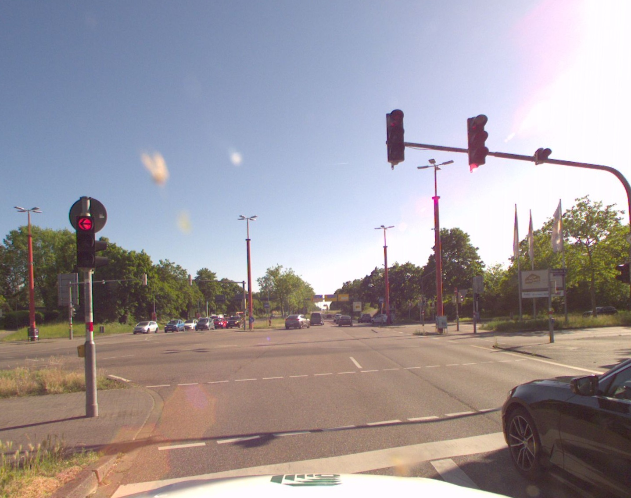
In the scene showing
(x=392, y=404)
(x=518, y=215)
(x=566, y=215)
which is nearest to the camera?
(x=392, y=404)

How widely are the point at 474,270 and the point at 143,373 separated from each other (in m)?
58.0

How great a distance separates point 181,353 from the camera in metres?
17.7

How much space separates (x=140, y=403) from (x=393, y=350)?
39.6 ft

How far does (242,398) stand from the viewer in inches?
309

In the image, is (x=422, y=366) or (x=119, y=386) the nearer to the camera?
(x=119, y=386)

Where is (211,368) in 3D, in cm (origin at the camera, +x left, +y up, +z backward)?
(319, -357, -1244)

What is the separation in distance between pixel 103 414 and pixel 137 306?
66.9 m

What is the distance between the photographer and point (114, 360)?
15.2m

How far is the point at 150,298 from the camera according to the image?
7170cm

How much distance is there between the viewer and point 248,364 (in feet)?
43.0

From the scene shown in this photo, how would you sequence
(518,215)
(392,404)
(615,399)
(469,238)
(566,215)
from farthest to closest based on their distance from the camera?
(469,238) > (566,215) > (518,215) > (392,404) > (615,399)

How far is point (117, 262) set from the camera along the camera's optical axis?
210 feet

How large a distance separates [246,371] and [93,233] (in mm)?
6320

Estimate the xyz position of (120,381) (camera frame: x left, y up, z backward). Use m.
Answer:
(4.63, -3.09, -9.54)

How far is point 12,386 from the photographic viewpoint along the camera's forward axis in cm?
875

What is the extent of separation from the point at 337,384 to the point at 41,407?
5830 mm

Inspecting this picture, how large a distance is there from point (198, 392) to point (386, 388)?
3948 mm

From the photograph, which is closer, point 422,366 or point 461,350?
point 422,366

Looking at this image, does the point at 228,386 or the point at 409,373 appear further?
the point at 409,373

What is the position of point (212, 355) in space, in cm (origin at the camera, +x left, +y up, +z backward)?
(411, -418, -1630)

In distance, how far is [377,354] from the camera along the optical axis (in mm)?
15950

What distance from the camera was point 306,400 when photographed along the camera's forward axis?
300 inches
